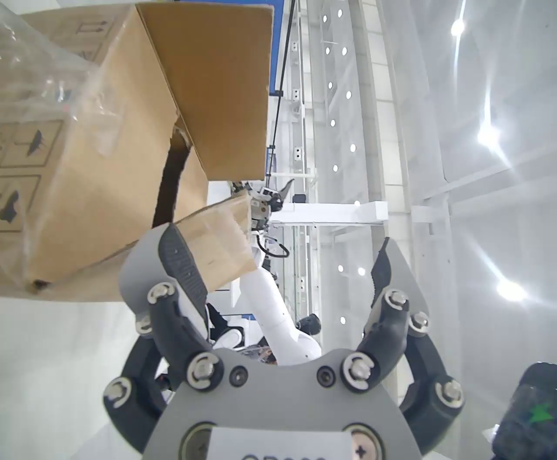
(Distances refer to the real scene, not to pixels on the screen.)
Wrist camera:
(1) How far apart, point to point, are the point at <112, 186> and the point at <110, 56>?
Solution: ~9.5 centimetres
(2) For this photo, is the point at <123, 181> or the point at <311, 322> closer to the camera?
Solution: the point at <123, 181>
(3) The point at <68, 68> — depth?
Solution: ~12.4 centimetres
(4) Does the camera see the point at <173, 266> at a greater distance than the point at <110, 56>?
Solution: nope
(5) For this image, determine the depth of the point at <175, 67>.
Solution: ~22.2 centimetres
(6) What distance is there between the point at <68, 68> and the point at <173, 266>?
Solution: ~16.2 centimetres
